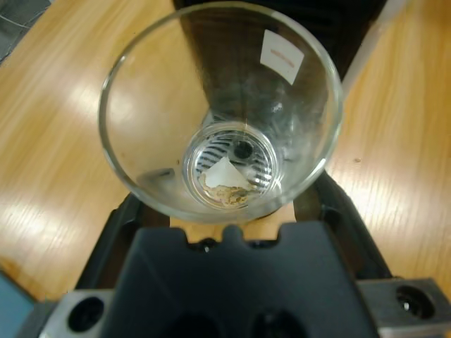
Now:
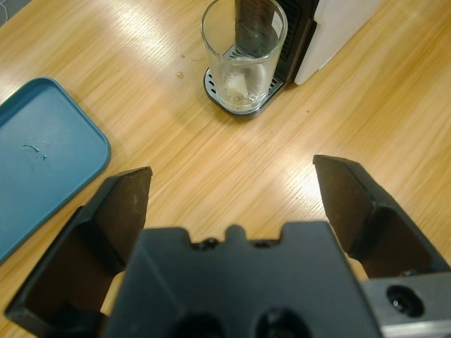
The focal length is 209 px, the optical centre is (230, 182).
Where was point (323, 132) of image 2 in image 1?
[399, 183]
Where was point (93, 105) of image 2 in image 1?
[38, 272]
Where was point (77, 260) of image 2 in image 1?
on the gripper
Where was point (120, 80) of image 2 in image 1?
[66, 218]
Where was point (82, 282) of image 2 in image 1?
on the gripper
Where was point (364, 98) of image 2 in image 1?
[428, 108]
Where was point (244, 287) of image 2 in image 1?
on the gripper
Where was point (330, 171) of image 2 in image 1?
on the gripper
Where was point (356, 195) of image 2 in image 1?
on the gripper
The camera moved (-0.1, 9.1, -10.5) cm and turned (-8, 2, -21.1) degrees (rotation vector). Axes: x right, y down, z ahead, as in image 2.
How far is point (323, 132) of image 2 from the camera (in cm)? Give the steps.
In image 1: (399, 183)
Lens distortion: small
Without the rotation = (399, 183) rotated by (8, -2, 21.1) degrees = (380, 212)
Parallax in y = 212 − 132 = 80 px
Pixels from centre = 212 − 182 = 30 px
Depth = (focal length × move down − pixels from centre × move ahead) / parallax = (209 × 9.1 − 30 × (-10.5)) / 80 = (1901.9 − (-315)) / 80 = 2216.9 / 80 = 27.7 cm
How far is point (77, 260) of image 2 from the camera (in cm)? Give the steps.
In image 1: it moves with the camera, so can't triangulate
Estimated depth ≈ 7.1 cm
